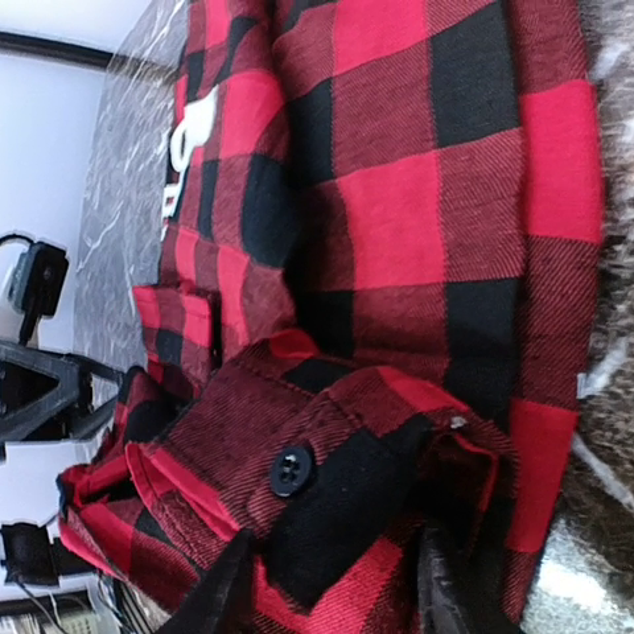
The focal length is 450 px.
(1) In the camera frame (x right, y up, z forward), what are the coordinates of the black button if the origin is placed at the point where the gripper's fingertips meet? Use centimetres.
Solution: (-1.0, 1.8, 0.3)
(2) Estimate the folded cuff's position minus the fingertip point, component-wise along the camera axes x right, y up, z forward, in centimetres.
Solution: (0.5, 2.4, 0.0)
